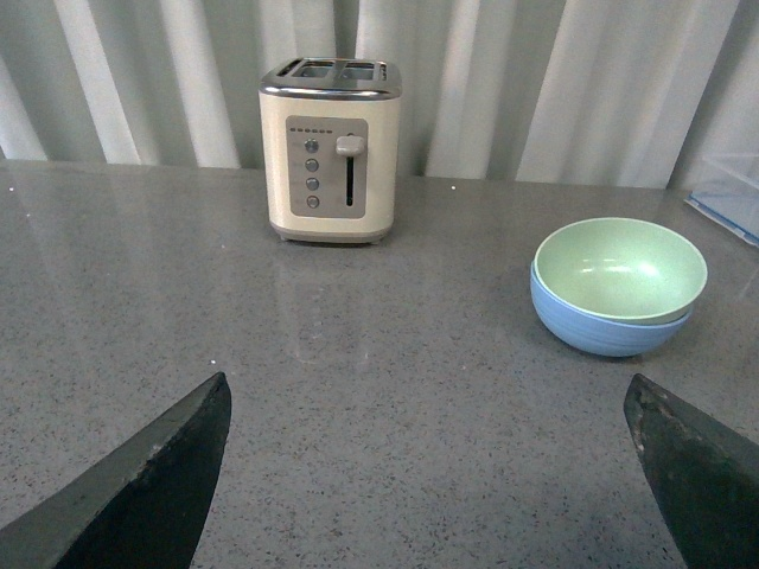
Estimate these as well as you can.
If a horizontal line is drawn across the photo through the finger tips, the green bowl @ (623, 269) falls above it.
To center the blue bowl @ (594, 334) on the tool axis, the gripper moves 6.4 inches to the right and 5.8 inches down.
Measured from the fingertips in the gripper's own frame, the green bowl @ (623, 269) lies 9.0 inches to the right, 5.5 inches down and 12.9 inches forward.
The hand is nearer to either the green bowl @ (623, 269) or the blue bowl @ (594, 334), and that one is the blue bowl.
